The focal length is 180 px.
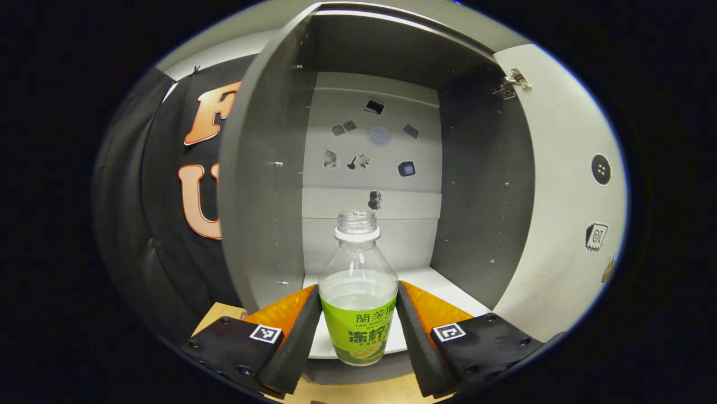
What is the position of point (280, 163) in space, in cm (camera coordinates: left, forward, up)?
(9.5, 20.3, 5.7)

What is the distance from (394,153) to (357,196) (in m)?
0.15

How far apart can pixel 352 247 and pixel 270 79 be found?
0.18 metres

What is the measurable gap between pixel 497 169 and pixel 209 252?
37.06 inches

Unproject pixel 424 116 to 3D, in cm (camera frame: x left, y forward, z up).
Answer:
(-19.0, 42.5, 28.1)

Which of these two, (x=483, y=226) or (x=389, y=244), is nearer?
(x=483, y=226)

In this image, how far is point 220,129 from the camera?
0.48 m

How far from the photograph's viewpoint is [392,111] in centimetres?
41.1

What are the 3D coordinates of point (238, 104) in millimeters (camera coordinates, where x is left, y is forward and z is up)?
(85, 88, 81)

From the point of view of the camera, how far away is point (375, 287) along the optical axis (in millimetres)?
110

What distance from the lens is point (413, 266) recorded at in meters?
0.45

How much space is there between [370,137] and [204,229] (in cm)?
68.9

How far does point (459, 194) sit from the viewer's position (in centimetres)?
36.5

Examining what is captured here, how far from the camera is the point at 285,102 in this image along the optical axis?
17.8cm

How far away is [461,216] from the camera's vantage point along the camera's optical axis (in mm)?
354

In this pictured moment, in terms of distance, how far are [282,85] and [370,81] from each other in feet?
1.19

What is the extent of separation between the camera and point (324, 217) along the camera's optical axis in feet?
1.29

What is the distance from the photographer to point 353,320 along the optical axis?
0.341ft

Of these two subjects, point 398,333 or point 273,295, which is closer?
point 273,295

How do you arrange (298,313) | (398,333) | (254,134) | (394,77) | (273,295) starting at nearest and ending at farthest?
(298,313) < (254,134) < (273,295) < (398,333) < (394,77)

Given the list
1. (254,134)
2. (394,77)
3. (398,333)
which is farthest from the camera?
(394,77)

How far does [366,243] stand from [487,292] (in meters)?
0.32

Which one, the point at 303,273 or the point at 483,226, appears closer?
the point at 483,226
